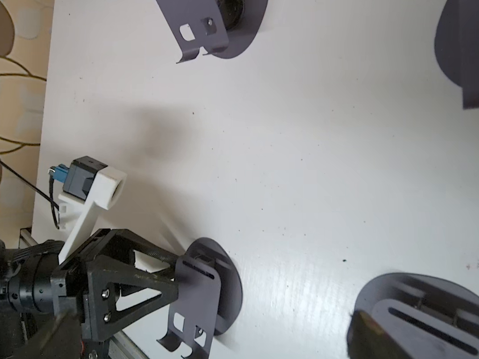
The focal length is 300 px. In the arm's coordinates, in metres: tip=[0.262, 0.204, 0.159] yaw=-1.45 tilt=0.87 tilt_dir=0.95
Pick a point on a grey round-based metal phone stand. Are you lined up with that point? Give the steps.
Grey round-based metal phone stand: pixel (439, 321)
Spot straight below the gripper: (357, 254)
Offset right in the picture ≈ 0.046 m
Offset up in the picture ≈ -0.025 m
Picture right, in the arm's axes = (cos(yaw), sin(yaw)) = (cos(-1.45), sin(-1.45)) = (0.121, -0.993)
Picture up, in the arm's axes = (-sin(yaw), cos(yaw)) = (0.993, 0.121)
Move = offset right * picture right + offset up * picture up = 0.046 * (0.121, -0.993) + (-0.025) * (0.993, 0.121) = (-0.019, -0.049) m
Target = tip + move = (0.262, 0.204) + (-0.019, -0.049) = (0.243, 0.155) m
Distance to move = sqrt((-0.019)^2 + (-0.049)^2) = 0.053 m
Lined up (within 0.02 m)? 0.053 >= 0.02, so no
